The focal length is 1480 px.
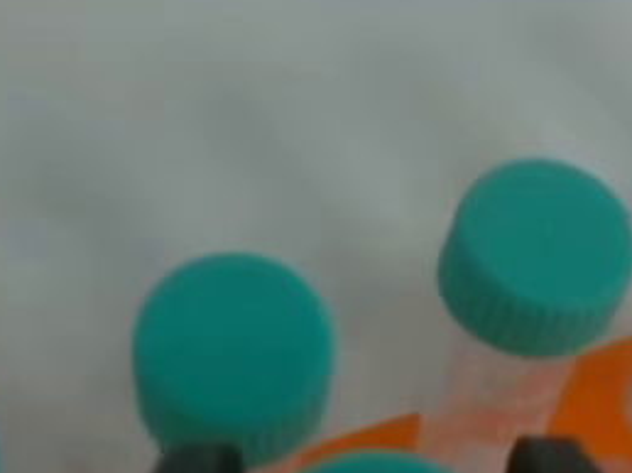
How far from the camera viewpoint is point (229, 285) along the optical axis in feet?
0.544

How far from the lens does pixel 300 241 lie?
1.069 ft

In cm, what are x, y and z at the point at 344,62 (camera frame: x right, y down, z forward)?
(0.7, -4.3, 36.1)

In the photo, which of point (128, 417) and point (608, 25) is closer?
point (128, 417)

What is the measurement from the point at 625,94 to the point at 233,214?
10.4 cm

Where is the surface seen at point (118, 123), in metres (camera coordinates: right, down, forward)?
(-0.046, -0.026, 0.344)

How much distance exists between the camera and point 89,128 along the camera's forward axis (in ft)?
1.122

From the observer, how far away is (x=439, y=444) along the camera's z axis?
208 mm

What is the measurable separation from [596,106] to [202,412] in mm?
220

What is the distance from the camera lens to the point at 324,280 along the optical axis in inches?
12.58

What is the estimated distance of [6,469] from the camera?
0.286m

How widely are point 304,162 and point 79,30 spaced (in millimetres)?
68

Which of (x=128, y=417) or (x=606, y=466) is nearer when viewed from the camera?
(x=606, y=466)

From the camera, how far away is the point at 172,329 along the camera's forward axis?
6.42 inches

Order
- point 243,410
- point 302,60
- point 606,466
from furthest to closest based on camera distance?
1. point 302,60
2. point 606,466
3. point 243,410

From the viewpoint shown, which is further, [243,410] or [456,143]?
[456,143]

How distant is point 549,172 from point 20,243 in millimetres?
170

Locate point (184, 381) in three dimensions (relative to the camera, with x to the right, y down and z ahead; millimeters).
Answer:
(-14, 16, 160)

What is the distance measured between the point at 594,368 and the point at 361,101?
0.432ft

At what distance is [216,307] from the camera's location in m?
0.165

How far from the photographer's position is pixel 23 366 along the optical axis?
30.1 cm

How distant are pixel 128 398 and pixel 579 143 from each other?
125 millimetres

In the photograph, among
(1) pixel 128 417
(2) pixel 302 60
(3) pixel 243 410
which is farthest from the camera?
(2) pixel 302 60
